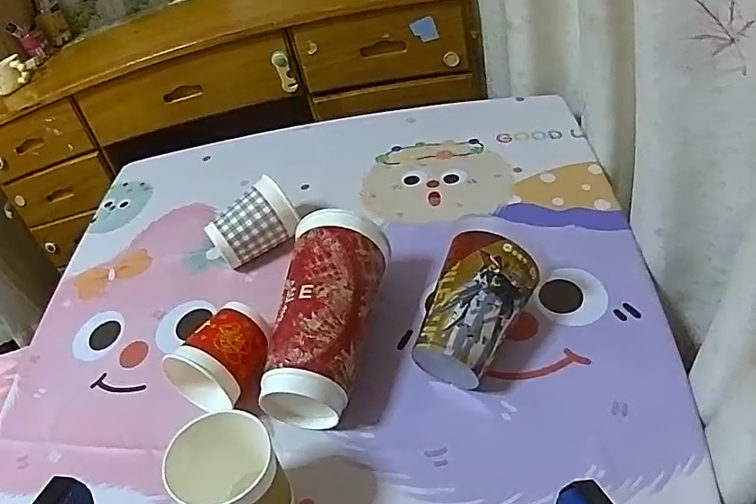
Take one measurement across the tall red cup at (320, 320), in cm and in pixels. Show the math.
Actual span ~ 19.2 cm
Edge pixels: (292, 425), (351, 212)
Span in pixels = sqrt((351 - 292)**2 + (425 - 212)**2) = 221 px
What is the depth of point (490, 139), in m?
0.628
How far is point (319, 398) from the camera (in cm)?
41.7
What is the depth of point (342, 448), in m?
0.423
